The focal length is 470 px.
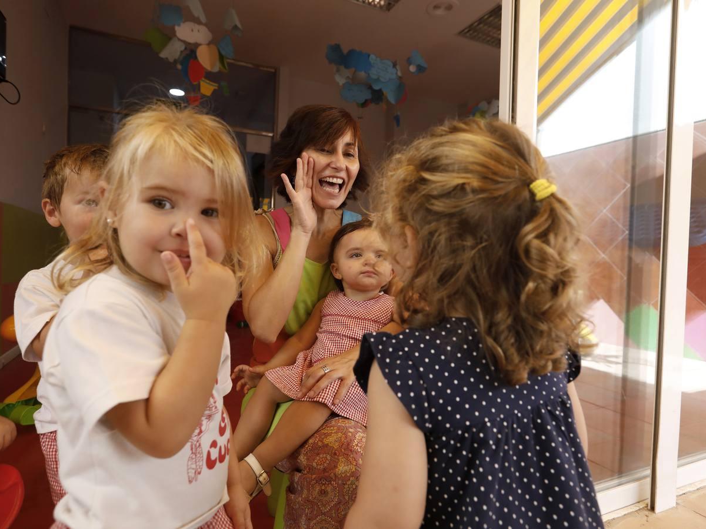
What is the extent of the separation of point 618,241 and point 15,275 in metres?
4.01

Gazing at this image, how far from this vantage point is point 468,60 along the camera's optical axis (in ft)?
18.3

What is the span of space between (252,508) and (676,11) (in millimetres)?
2471

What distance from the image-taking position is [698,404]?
213cm

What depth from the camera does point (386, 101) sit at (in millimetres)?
5571

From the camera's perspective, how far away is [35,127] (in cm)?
410

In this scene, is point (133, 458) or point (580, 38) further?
point (580, 38)

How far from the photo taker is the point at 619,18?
5.89 feet

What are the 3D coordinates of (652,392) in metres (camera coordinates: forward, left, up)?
(1.89, -1.19, -0.51)

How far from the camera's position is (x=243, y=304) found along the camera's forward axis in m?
1.52

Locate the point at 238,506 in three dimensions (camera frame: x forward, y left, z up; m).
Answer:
(0.90, 0.22, -0.46)

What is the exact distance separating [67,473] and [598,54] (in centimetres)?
204

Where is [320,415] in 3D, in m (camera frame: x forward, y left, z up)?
(1.28, 0.09, -0.41)

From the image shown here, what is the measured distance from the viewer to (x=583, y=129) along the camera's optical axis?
1731 mm

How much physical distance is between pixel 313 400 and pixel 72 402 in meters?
0.71

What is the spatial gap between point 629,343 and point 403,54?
4583mm

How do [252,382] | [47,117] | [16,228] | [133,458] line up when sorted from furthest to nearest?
[47,117] → [16,228] → [252,382] → [133,458]

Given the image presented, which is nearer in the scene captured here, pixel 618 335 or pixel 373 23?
pixel 618 335

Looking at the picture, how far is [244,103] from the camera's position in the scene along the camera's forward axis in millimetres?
6167

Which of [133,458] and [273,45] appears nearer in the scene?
[133,458]

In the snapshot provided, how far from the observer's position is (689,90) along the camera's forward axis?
1.83m

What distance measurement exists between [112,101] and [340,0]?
10.00 ft

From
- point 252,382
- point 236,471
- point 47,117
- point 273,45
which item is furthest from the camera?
point 273,45
